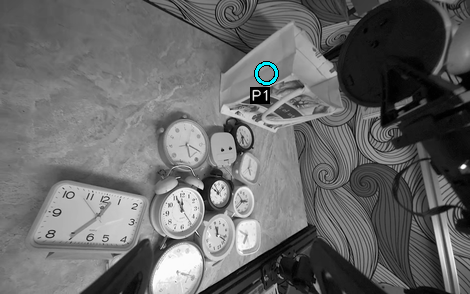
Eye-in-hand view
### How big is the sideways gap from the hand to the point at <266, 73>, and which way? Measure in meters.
0.087 meters right

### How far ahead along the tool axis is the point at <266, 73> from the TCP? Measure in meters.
about 0.382 meters

